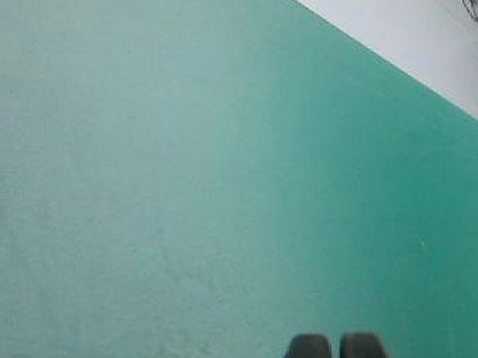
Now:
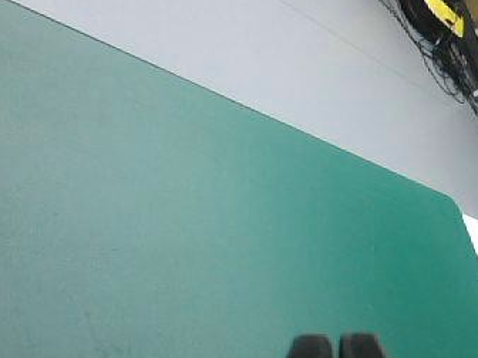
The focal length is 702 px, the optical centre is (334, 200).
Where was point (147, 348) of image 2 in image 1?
[215, 275]
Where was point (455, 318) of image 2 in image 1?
out of view
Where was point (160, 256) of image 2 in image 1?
[229, 175]
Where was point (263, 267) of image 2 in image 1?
[327, 196]
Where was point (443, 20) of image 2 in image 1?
out of view
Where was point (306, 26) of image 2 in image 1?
out of view
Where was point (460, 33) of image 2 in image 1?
out of view
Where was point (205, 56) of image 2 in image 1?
out of view
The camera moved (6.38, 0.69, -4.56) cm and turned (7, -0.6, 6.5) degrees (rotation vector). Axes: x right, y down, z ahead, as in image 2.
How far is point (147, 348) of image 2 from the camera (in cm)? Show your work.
Match in image 1: (215, 275)
Lens distortion: small
Without the rotation = (215, 275) rotated by (-7, 0.6, -6.5) degrees = (234, 376)
Parallax in x = 234 - 147 = 87 px
Pixels from centre = 234 - 334 = -100 px
Depth = (focal length * move right - pixels from centre * move ahead) / parallax = (702 * 6.38 - (-100) * (-4.56)) / 87 = (4478.76 - 456) / 87 = 4022.76 / 87 = 46.2 cm
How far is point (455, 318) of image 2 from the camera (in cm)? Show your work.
Match in image 1: out of view, so can't triangulate
Estimated depth ≈ 84.2 cm
